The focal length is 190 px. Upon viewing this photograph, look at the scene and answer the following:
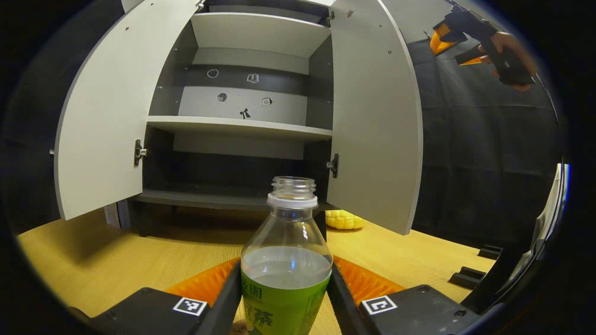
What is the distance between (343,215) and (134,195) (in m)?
0.58

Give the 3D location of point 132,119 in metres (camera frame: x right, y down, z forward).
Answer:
(-0.331, -0.114, 0.261)

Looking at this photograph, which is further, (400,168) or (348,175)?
(348,175)

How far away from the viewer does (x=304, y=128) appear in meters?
0.43

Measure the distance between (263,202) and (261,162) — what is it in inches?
10.04

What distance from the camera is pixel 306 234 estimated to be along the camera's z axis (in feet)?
0.36

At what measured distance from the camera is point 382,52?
0.921 feet

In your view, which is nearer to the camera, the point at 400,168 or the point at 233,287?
the point at 233,287

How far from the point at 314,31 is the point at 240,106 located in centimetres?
43.6

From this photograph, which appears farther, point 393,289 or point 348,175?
point 348,175

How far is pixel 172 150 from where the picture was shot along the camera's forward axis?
0.54 metres

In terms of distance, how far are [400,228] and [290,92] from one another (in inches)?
26.61

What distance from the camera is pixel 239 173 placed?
630mm

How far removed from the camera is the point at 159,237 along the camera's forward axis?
0.36m

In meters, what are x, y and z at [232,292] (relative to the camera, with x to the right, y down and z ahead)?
(-0.038, 0.087, 0.087)

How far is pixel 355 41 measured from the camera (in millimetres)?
358

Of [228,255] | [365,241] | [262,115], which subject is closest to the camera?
[228,255]

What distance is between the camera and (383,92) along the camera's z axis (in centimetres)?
29.7

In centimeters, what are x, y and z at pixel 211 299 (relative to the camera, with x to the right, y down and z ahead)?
(-4.5, 8.2, 7.0)

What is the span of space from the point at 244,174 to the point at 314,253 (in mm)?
567

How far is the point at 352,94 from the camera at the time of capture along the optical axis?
0.39m

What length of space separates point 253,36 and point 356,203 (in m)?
0.73

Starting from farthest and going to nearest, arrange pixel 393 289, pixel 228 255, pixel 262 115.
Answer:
pixel 262 115
pixel 228 255
pixel 393 289
